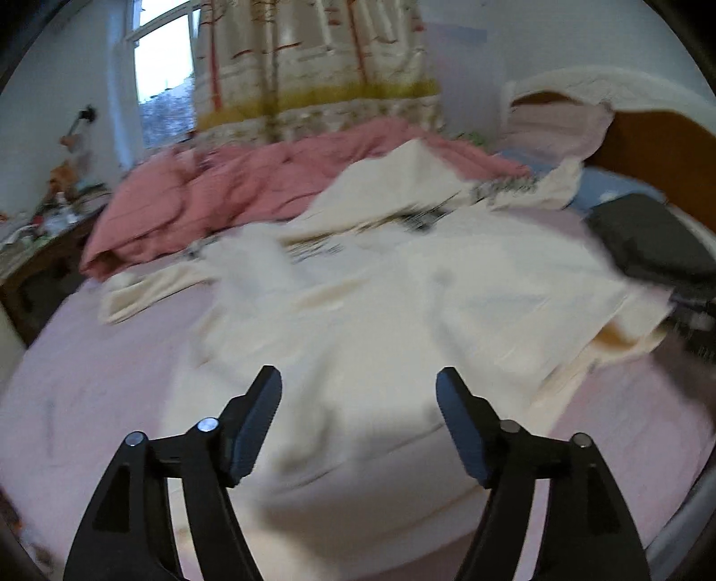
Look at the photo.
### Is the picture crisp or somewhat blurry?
The picture is somewhat blurry, with soft edges on the fabric.

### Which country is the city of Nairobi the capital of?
Nairobi is the capital of Kenya.

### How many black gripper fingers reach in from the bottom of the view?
There are two black gripper fingers.

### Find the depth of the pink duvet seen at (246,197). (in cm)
65.8 centimeters

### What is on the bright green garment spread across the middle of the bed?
The garment there is cream, not green.

